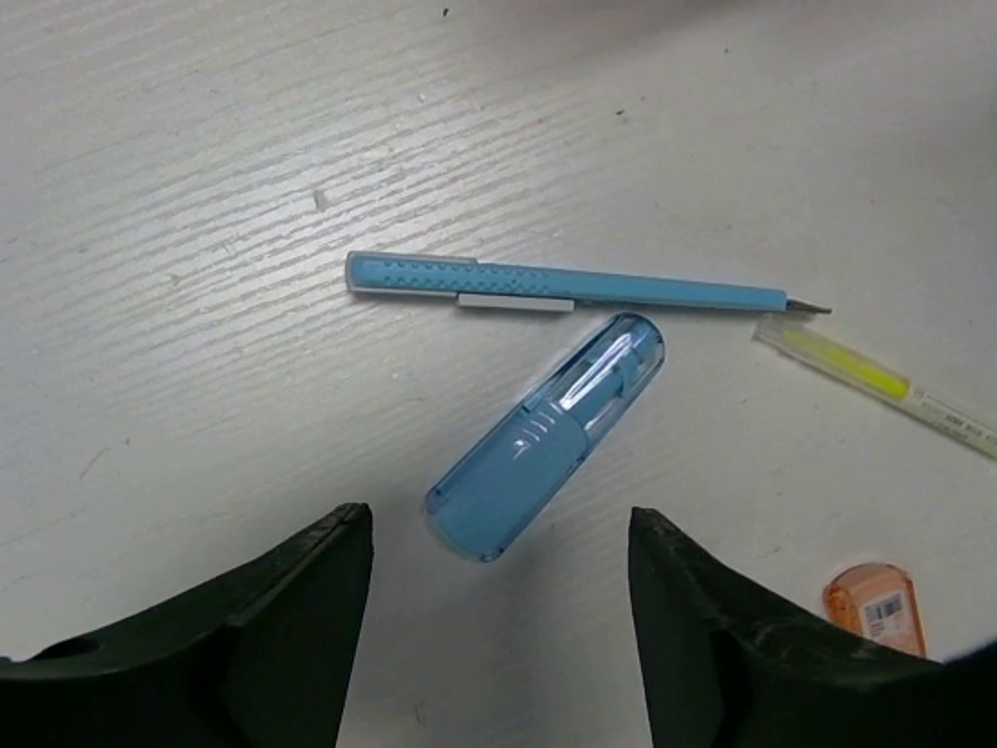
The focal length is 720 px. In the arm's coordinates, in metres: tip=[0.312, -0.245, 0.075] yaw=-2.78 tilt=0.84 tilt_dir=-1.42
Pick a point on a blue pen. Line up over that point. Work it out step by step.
Blue pen: at (489, 285)
Spot straight below the gripper: (463, 490)
Error right in the picture ≈ 0.006 m
Error up in the picture ≈ 0.055 m
Picture right, in the arm's axes = (cos(yaw), sin(yaw)) = (cos(-2.78), sin(-2.78)) = (-0.935, -0.354)
Picture up, in the arm's axes = (-sin(yaw), cos(yaw)) = (0.354, -0.935)
Move = error right × picture right + error up × picture up = 0.006 × (-0.935, -0.354) + 0.055 × (0.354, -0.935) = (0.014, -0.054) m
Goal = tip + move = (0.312, -0.245) + (0.014, -0.054) = (0.326, -0.299) m
Length of the move = √(0.014² + (-0.054)²) = 0.056 m
Lined up already (within 0.02 m)? 0.056 ≥ 0.02, so no
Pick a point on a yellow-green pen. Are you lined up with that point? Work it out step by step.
Yellow-green pen: at (809, 345)
Spot straight below the gripper: (463, 490)
Error right in the picture ≈ 0.112 m
Error up in the picture ≈ 0.043 m
Picture right, in the arm's axes = (cos(yaw), sin(yaw)) = (cos(-2.78), sin(-2.78)) = (-0.935, -0.354)
Picture up, in the arm's axes = (-sin(yaw), cos(yaw)) = (0.354, -0.935)
Move = error right × picture right + error up × picture up = 0.112 × (-0.935, -0.354) + 0.043 × (0.354, -0.935) = (-0.089, -0.080) m
Goal = tip + move = (0.312, -0.245) + (-0.089, -0.080) = (0.223, -0.325) m
Length of the move = √((-0.089)² + (-0.080)²) = 0.120 m
Lined up (within 0.02 m)? 0.120 ≥ 0.02, so no
